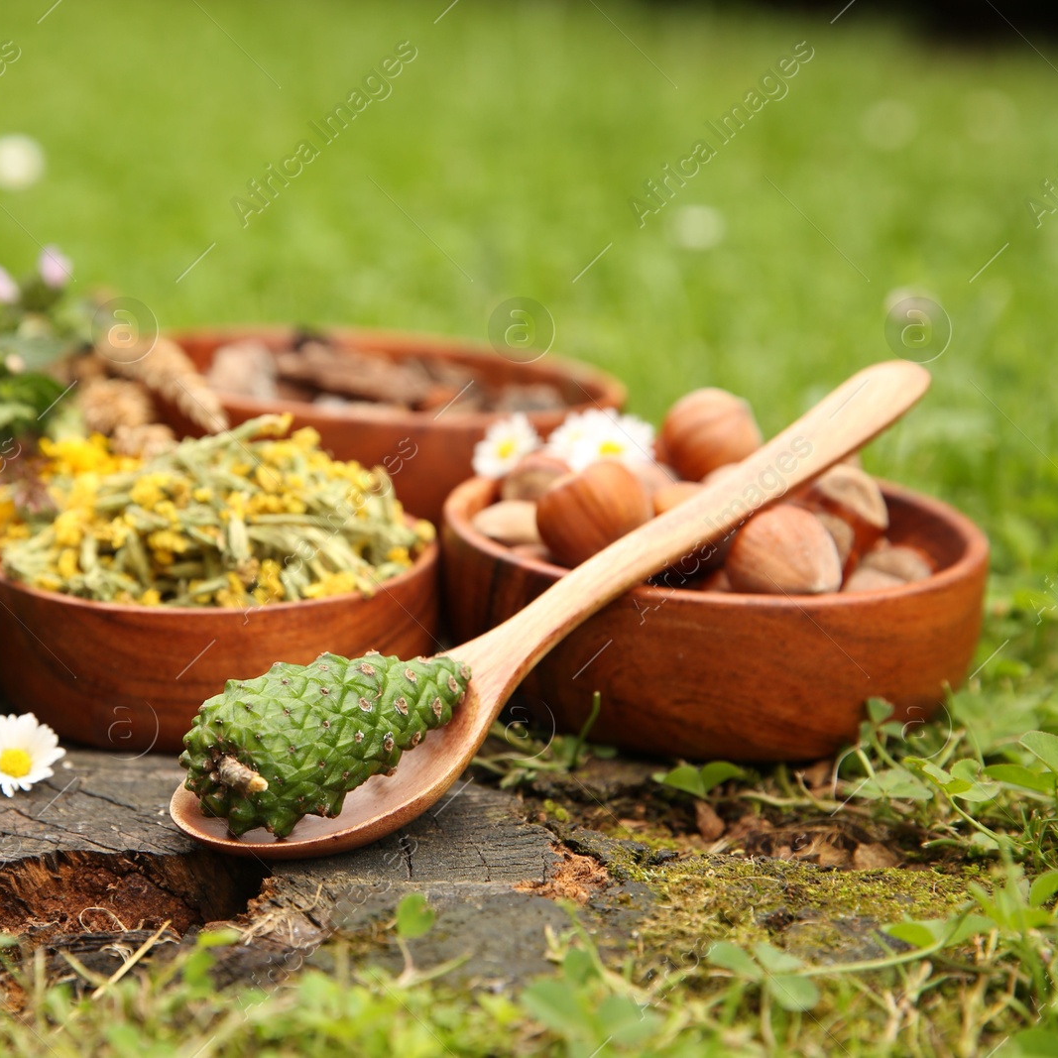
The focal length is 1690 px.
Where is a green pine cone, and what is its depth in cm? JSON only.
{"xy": [311, 733], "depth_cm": 31.0}
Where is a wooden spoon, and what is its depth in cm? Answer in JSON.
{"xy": [569, 608], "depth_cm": 34.5}
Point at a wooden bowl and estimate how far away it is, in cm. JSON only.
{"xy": [736, 645], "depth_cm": 34.9}
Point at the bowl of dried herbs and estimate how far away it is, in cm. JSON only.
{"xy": [198, 578], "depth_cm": 37.7}
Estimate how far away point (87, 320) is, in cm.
46.0
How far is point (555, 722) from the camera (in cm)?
37.2
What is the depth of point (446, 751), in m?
0.34
